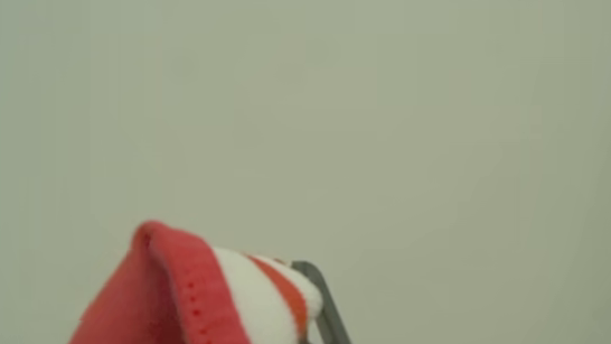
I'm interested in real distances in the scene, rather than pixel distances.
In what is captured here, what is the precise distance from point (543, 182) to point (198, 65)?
1.017ft

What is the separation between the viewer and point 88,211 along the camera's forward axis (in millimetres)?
411

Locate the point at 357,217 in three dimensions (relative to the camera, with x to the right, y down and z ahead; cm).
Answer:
(4.2, 3.9, 44.9)

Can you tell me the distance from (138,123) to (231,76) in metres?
0.078

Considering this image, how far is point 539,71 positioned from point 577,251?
0.168m

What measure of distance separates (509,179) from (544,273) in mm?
98

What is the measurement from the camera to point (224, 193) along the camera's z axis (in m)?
0.430

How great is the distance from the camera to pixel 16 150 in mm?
396

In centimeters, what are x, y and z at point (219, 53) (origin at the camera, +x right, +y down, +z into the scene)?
(-6.5, -8.6, 42.2)

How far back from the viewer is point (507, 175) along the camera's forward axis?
1.566 ft

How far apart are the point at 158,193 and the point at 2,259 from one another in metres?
0.126

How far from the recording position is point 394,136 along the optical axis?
0.451 meters

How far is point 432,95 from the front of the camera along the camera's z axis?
17.96 inches

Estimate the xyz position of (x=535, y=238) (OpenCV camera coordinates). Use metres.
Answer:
(0.208, 0.060, 0.489)

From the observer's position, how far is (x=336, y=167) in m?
0.443

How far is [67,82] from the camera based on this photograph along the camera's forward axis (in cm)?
40.1

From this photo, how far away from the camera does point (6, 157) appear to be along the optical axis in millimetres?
395
